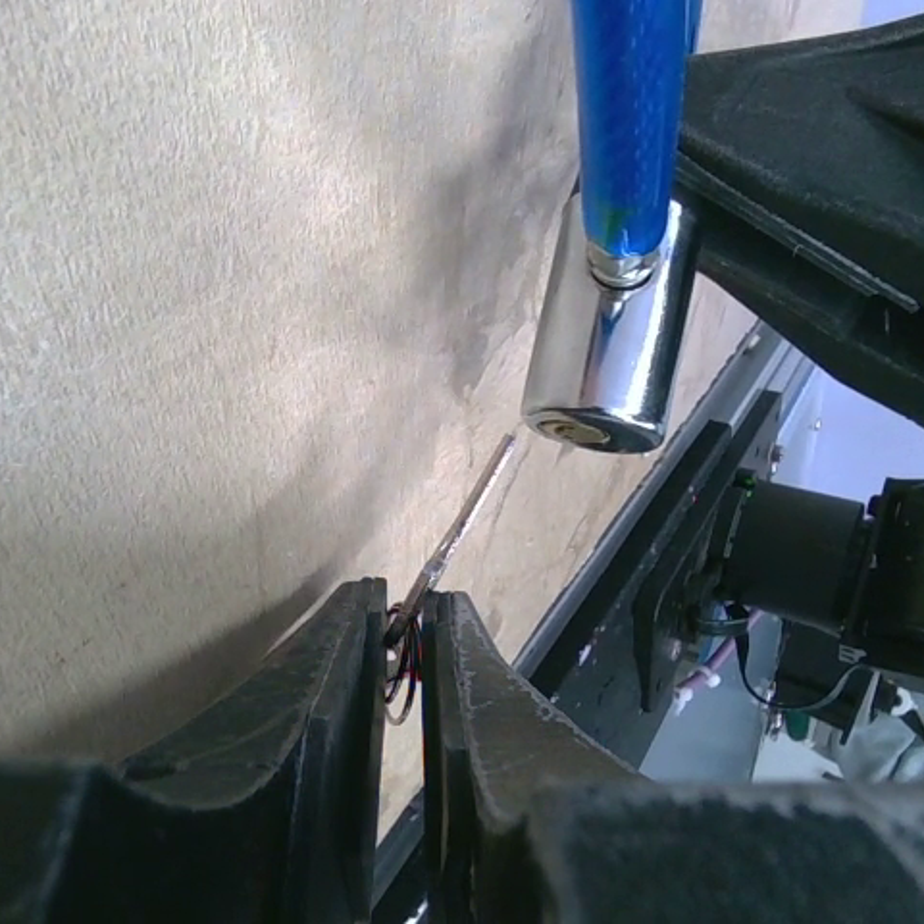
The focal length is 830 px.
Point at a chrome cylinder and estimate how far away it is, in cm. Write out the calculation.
Pixel: (609, 328)
Opposite edges: (543, 309), (681, 334)
Size in the image = √((681 - 543)² + (334 - 309)²) = 140 px
True size ≈ 2.3 cm
Distance = focal length × true size / size in the image = 830 × 2.3 / 140 = 13.6 cm
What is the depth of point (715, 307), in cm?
34.7
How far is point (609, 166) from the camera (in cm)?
10.4
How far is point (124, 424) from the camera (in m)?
0.109
